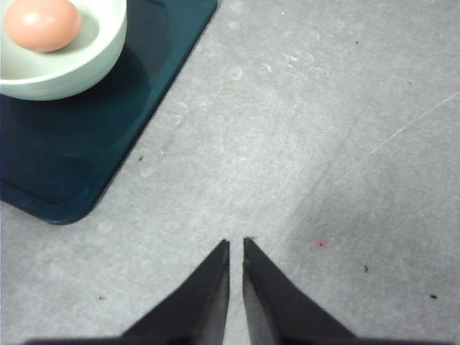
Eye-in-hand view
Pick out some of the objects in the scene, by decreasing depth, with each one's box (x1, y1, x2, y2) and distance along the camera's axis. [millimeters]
- dark tray: [0, 0, 217, 224]; 255 mm
- orange egg: [4, 0, 82, 52]; 245 mm
- light green bowl: [0, 0, 126, 101]; 214 mm

